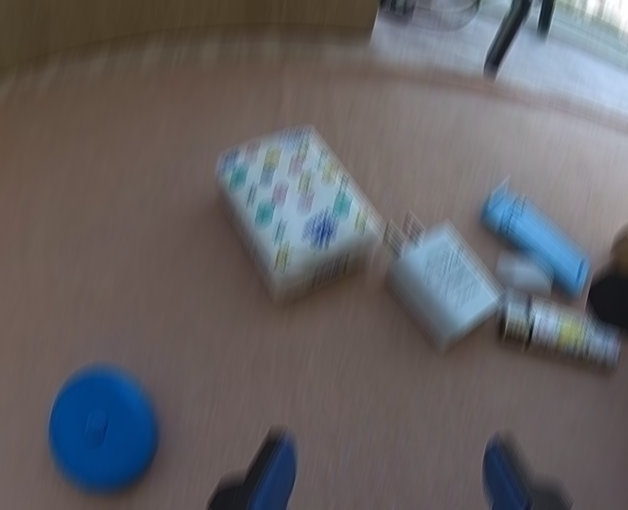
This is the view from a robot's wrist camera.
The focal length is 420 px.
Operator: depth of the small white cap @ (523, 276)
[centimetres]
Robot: approximately 20.1 cm
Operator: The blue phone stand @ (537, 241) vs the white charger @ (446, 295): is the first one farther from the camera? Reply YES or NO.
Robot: YES
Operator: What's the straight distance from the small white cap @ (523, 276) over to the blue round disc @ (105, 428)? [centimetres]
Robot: approximately 21.4 cm
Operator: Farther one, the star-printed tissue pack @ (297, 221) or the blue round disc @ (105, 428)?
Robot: the star-printed tissue pack
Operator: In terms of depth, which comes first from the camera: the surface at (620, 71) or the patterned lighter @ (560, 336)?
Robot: the patterned lighter @ (560, 336)
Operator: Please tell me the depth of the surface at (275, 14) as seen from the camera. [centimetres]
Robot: approximately 30.5 cm
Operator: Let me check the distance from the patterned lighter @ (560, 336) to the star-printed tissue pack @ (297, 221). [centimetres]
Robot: approximately 14.6 cm
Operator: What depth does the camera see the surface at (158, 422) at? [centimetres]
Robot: approximately 15.8 cm
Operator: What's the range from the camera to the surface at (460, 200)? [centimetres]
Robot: approximately 23.8 cm
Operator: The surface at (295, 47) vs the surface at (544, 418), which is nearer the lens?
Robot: the surface at (544, 418)
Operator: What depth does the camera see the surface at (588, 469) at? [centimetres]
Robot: approximately 15.8 cm
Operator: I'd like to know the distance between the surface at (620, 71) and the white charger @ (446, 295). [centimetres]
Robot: approximately 53.5 cm
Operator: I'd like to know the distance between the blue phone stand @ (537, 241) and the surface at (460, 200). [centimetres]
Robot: approximately 5.2 cm
